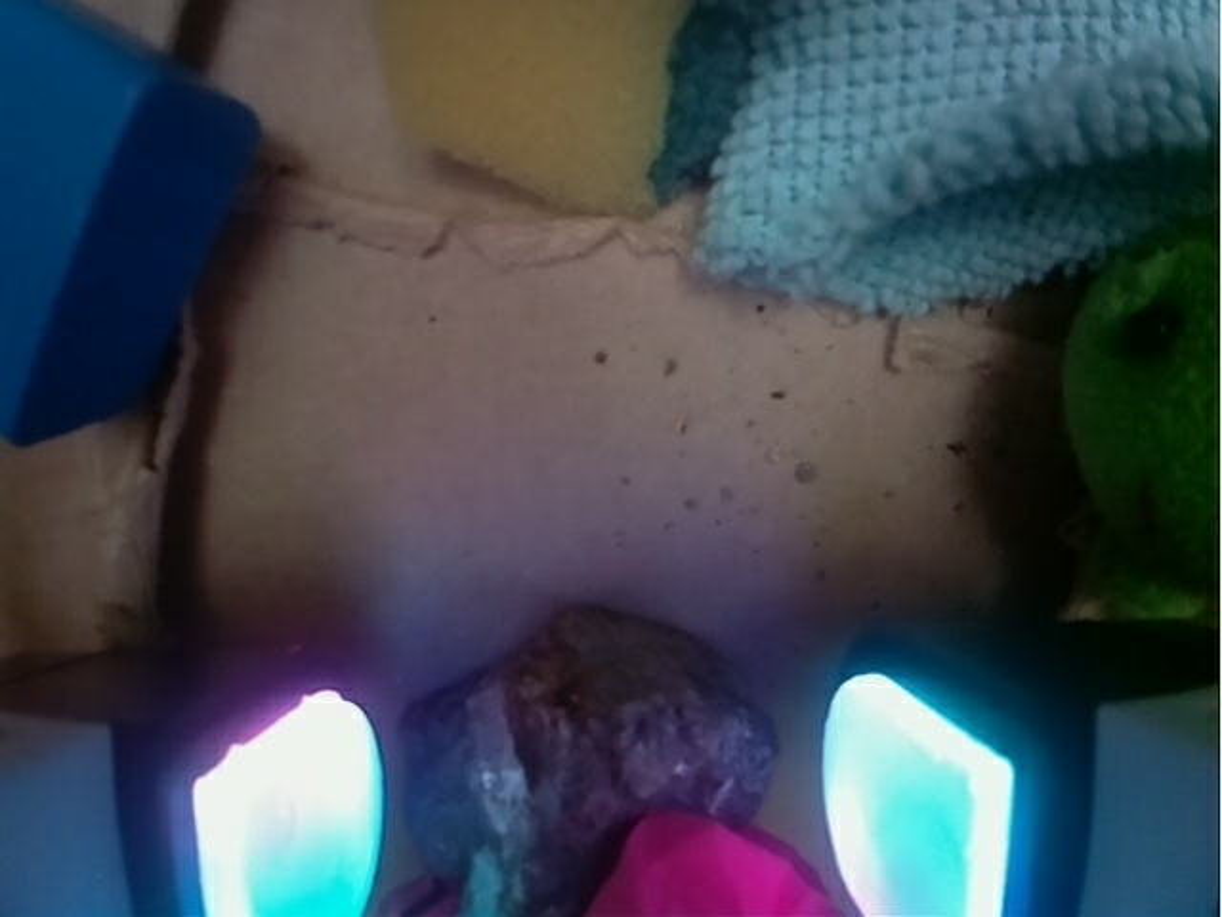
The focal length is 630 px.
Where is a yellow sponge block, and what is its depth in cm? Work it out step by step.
Pixel: (545, 94)
Endpoints: (398, 107), (665, 107)
Size in the image = 665 - 398 = 267 px
True size ≈ 2.2 cm
Depth = focal length * true size / size in the image = 630 * 2.2 / 267 = 5.2 cm
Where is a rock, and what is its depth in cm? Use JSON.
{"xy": [613, 721], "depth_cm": 5.5}
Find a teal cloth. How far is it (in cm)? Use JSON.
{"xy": [927, 153], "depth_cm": 4.2}
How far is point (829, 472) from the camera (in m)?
0.07
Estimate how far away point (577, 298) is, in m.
0.07
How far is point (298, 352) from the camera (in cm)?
6.3
